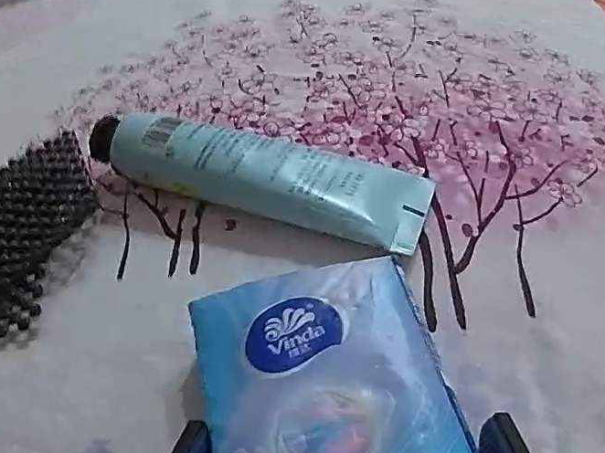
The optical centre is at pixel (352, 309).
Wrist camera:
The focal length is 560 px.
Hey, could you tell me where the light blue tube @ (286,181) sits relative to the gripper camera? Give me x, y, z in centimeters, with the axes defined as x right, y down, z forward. [-1.9, -3.1, 15.1]
